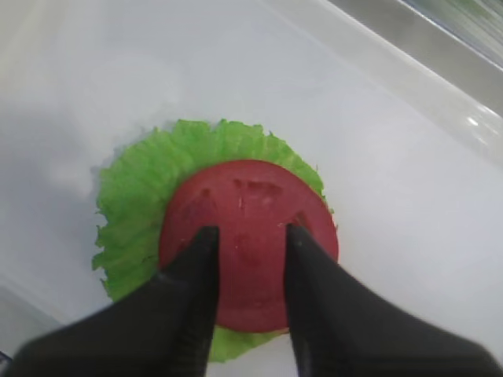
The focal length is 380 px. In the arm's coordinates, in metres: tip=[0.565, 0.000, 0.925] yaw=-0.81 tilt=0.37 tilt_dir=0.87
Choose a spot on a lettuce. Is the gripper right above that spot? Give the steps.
Lettuce: at (129, 199)
Spot straight below the gripper: (256, 229)
Gap right in the picture ≈ -0.063 m
Gap up in the picture ≈ 0.013 m
Picture right, in the arm's axes = (cos(yaw), sin(yaw)) = (cos(-0.81), sin(-0.81)) = (0.689, -0.724)
Picture up, in the arm's axes = (-sin(yaw), cos(yaw)) = (0.724, 0.689)
Move = gap right × picture right + gap up × picture up = -0.063 × (0.689, -0.724) + 0.013 × (0.724, 0.689) = (-0.034, 0.055) m
Goal = tip + move = (0.565, 0.000) + (-0.034, 0.055) = (0.531, 0.055) m
Distance to move = √((-0.034)² + 0.055²) = 0.065 m
Lined up (within 0.02 m)? 0.065 ≥ 0.02, so no
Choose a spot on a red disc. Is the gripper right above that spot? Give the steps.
Red disc: at (247, 204)
Spot straight below the gripper: (256, 229)
Gap right in the picture ≈ -0.005 m
Gap up in the picture ≈ 0.011 m
Picture right, in the arm's axes = (cos(yaw), sin(yaw)) = (cos(-0.81), sin(-0.81)) = (0.689, -0.724)
Picture up, in the arm's axes = (-sin(yaw), cos(yaw)) = (0.724, 0.689)
Move = gap right × picture right + gap up × picture up = -0.005 × (0.689, -0.724) + 0.011 × (0.724, 0.689) = (0.005, 0.011) m
Goal = tip + move = (0.565, 0.000) + (0.005, 0.011) = (0.570, 0.011) m
Distance to move = √(0.005² + 0.011²) = 0.012 m
Lined up (within 0.02 m)? 0.012 < 0.02, so yes
